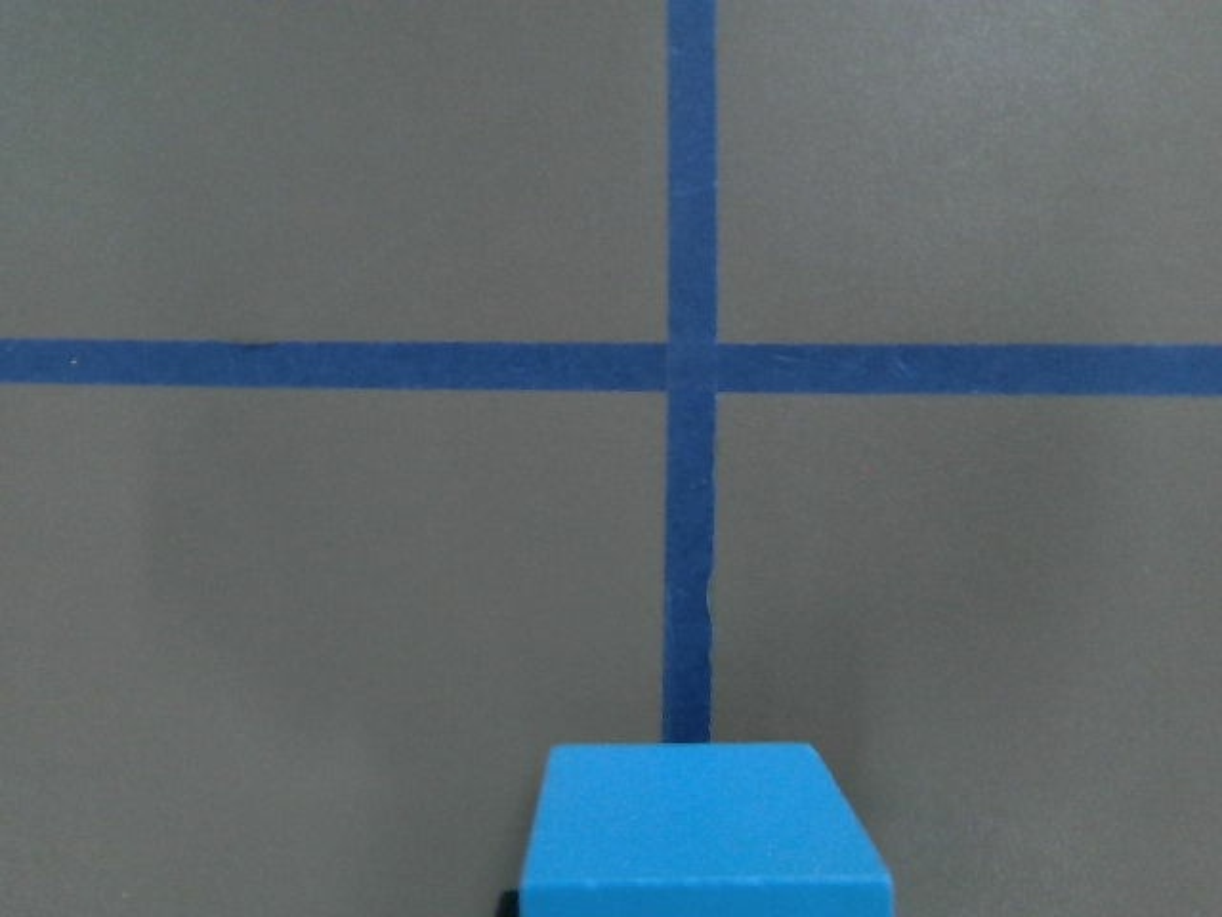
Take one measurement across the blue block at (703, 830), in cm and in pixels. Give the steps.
Real size ≈ 4.5 cm
Edges: (533, 830), (863, 830)
Size in pixels = 863 - 533 = 330 px
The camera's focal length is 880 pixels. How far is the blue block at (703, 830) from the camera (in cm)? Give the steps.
Distance = focal length * real size / size in pixels = 880 * 4.5 / 330 = 12.0 cm
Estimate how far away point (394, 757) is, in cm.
18.6
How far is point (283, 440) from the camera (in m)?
0.19
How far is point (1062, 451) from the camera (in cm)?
17.3
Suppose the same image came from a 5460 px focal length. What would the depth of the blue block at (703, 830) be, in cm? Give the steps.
Distance = focal length * real size / size in pixels = 5460 * 4.5 / 330 = 74.5 cm
